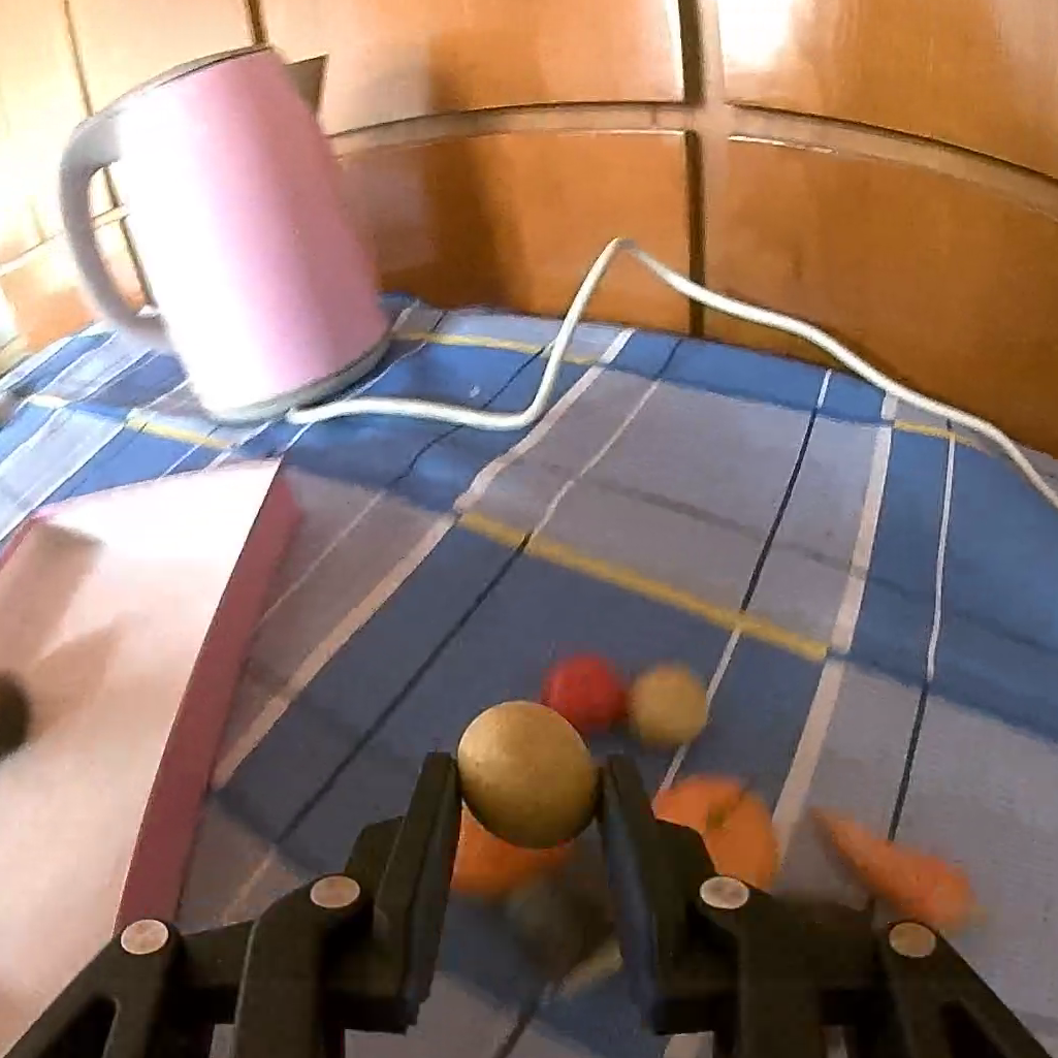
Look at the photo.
Direction check: does moving the carrot to the orange fruit at (731, 825) mean going left or right in the image?
left
Taking the red fruit at (583, 688) as the fixed target, in which direction, right or left, must the carrot travel within the frame?
left
Is the pale round fruit at (669, 704) narrow enough to fit between fingers that open to 0.6 inches?
No.
camera-relative depth of the pale round fruit at (669, 704) versus the round tan fruit at (529, 774): closer or farther?
farther
Judging by the photo, is the round tan fruit at (529, 774) more to the left or more to the right than the orange fruit at (731, 825)?
left
Regarding the picture, is the pale round fruit at (669, 704) down or up from the carrot?
up
Which way, closer to the camera or farther from it, must the red fruit at (583, 688) be carried to arrive at the round tan fruit at (529, 774)?
closer
